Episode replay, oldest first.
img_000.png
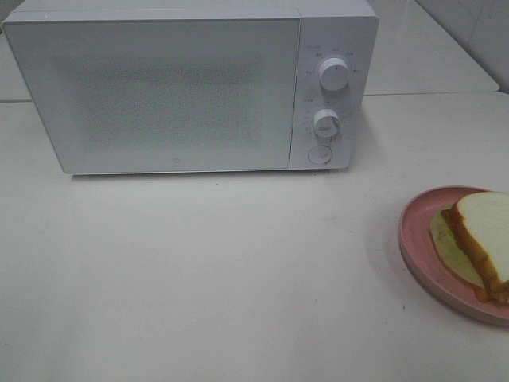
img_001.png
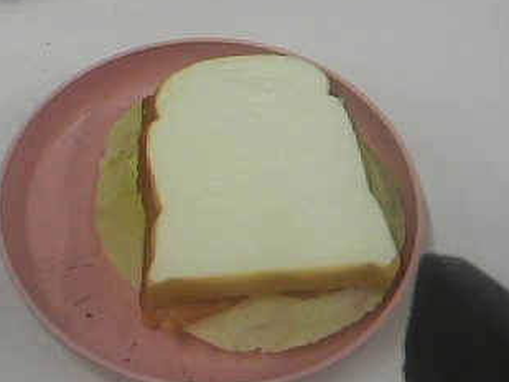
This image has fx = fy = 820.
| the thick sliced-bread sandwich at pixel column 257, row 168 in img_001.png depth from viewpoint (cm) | 38.5 |
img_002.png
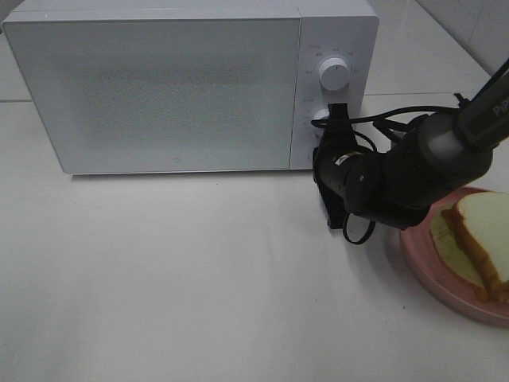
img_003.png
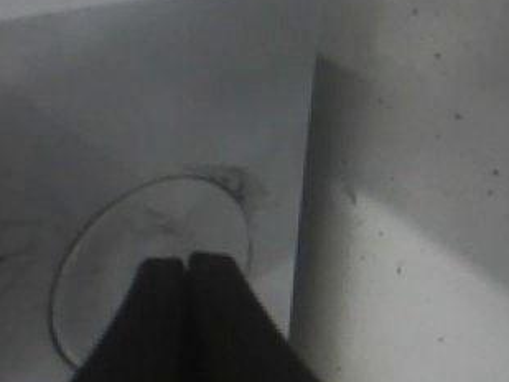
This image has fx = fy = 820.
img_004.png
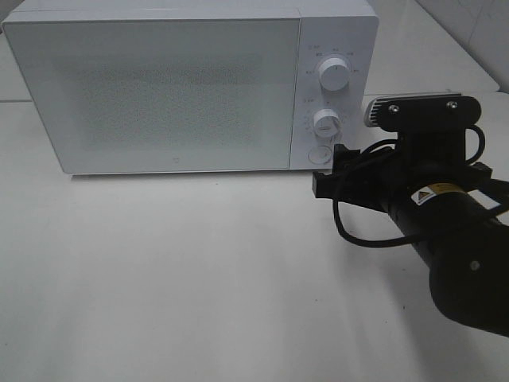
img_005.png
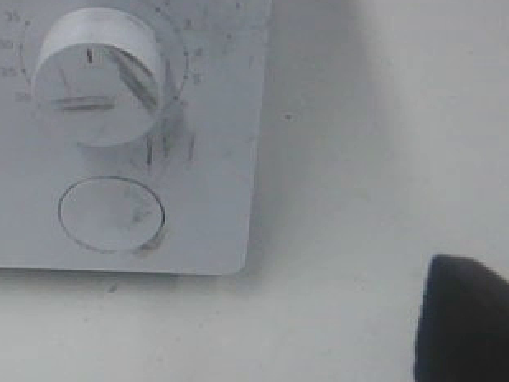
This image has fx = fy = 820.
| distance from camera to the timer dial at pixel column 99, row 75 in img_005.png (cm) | 21.8 |
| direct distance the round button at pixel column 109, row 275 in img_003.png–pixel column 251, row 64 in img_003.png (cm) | 3.8 |
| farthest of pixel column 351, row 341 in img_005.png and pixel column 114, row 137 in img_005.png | pixel column 351, row 341 in img_005.png |
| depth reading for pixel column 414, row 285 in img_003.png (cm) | 14.9 |
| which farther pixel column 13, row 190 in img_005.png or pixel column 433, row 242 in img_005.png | pixel column 433, row 242 in img_005.png |
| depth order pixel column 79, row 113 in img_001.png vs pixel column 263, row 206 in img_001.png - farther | pixel column 79, row 113 in img_001.png |
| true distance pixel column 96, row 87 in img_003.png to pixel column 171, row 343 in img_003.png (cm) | 3.5 |
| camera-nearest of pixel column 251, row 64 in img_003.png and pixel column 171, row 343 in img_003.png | pixel column 171, row 343 in img_003.png |
